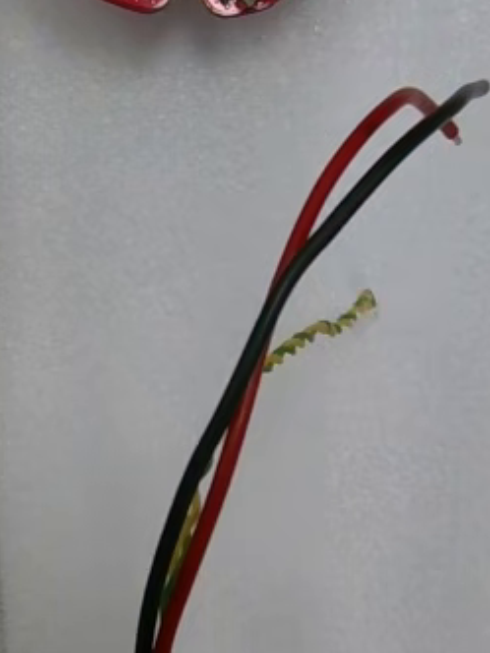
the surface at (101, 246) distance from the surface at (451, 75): 8 centimeters
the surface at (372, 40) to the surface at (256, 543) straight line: 11 centimeters
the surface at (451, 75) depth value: 18 centimeters
